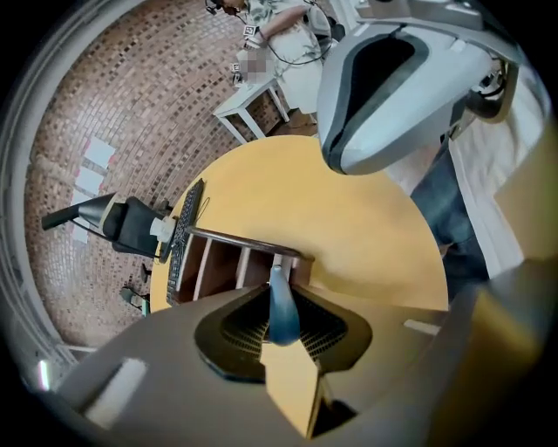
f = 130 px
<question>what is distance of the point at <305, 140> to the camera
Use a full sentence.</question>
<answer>From the viewpoint of this photo, the point at <305, 140> is 29.1 centimeters away.</answer>
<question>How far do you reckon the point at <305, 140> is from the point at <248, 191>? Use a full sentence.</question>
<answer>The distance from the point at <305, 140> to the point at <248, 191> is 19.0 centimeters.</answer>
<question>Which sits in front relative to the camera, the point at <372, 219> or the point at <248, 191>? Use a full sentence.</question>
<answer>Between the point at <372, 219> and the point at <248, 191>, the one more in the foreground is the point at <372, 219>.</answer>
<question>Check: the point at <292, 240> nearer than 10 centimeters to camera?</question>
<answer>no</answer>
